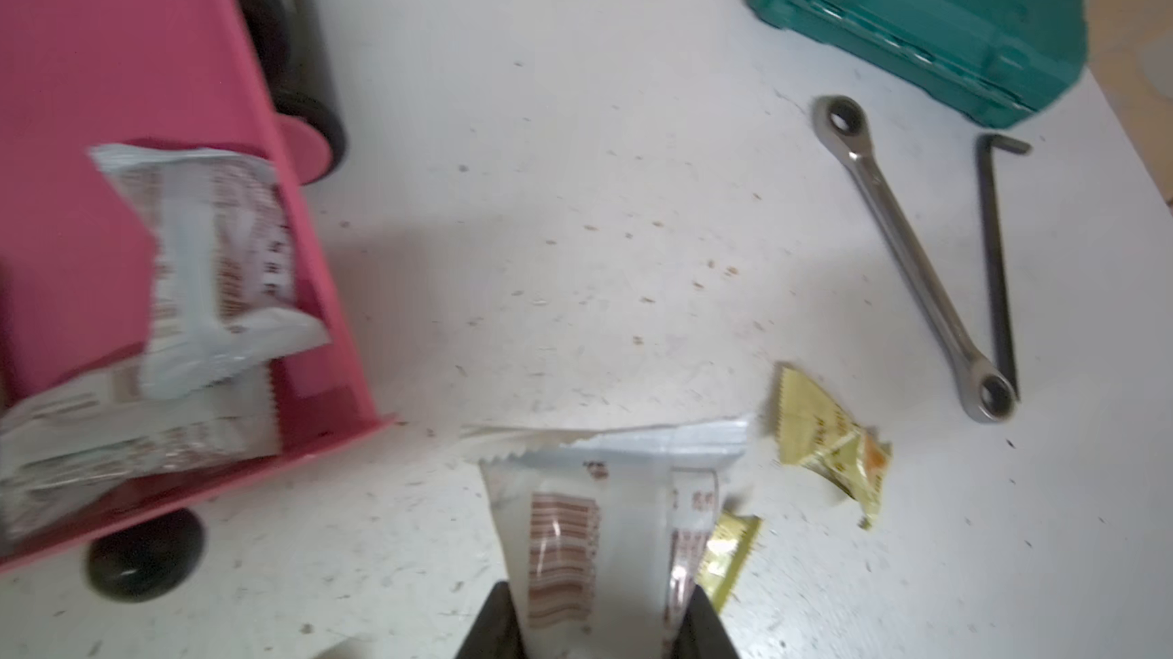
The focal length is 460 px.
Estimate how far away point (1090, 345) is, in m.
0.326
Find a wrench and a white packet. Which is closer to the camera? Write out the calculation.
Wrench: at (987, 393), depth ~ 28.9 cm
White packet: at (227, 320), depth ~ 15.0 cm
Depths: 15.0 < 28.9
Closer: white packet
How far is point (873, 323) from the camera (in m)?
0.294
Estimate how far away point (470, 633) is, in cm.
7.7
